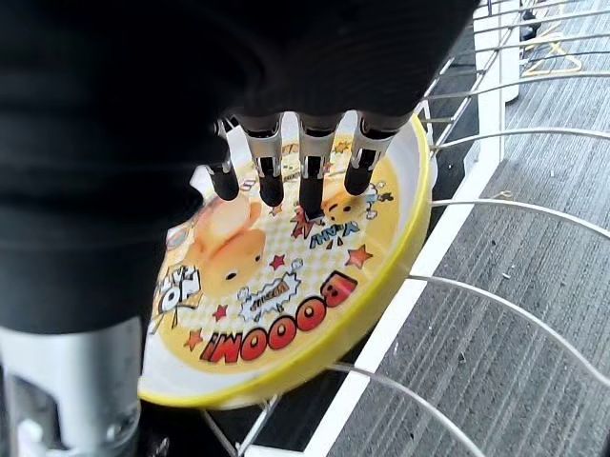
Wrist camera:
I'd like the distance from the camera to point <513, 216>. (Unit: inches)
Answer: Approx. 22.3 in
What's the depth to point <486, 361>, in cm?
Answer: Approx. 46.4 cm
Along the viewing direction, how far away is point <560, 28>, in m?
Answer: Approx. 0.767 m
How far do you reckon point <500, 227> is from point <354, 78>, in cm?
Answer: Approx. 62.6 cm
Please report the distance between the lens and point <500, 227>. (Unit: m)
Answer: Approx. 0.566 m
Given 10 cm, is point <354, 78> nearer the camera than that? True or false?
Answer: True
